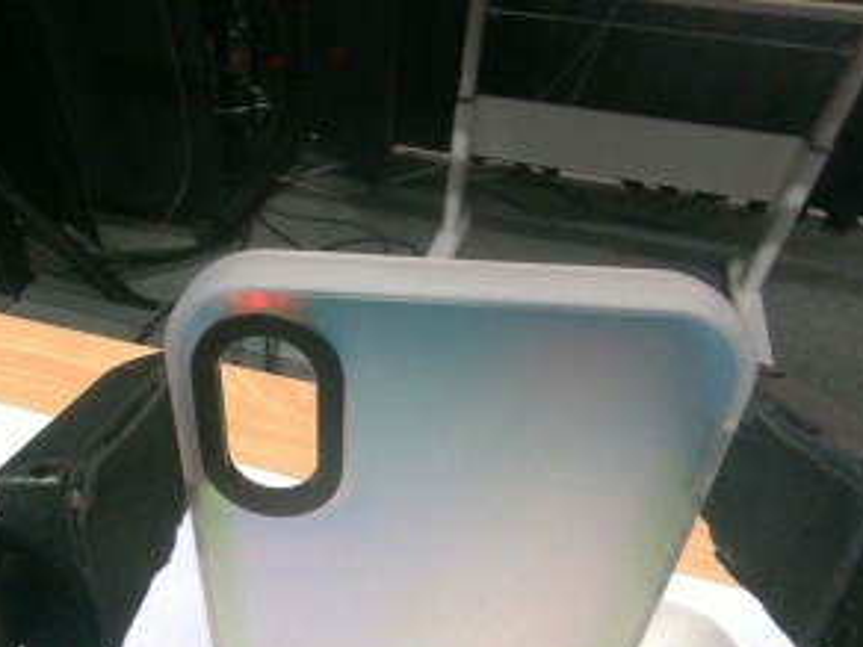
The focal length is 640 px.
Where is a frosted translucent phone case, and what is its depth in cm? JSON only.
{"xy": [444, 580], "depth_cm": 8.7}
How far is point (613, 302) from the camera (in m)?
0.067
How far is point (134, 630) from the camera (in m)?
0.305
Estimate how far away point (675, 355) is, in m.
0.070
